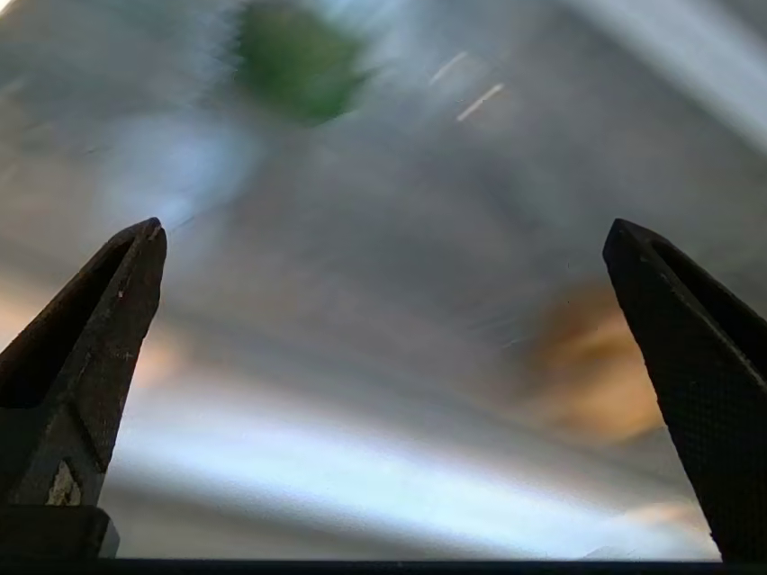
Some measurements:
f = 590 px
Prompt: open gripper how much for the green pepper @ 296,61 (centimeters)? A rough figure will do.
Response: around 4 centimeters

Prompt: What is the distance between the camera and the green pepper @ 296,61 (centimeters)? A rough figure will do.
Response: around 17 centimeters

